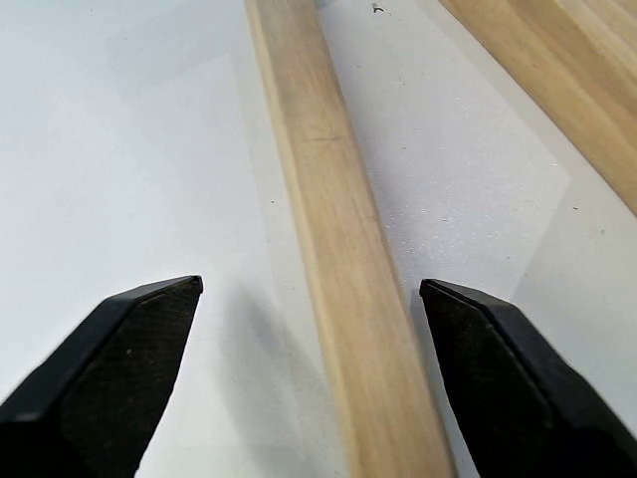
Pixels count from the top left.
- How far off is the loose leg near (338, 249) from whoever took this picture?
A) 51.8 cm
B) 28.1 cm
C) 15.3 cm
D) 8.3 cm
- D
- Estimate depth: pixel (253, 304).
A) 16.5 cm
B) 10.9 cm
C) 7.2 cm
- B
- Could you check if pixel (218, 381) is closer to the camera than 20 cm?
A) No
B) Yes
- B
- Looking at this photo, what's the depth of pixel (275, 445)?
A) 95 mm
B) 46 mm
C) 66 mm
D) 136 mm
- A
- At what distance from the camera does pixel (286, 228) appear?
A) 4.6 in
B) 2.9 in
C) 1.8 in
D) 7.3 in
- A
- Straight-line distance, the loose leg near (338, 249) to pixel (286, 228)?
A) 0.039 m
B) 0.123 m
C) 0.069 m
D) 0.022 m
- A
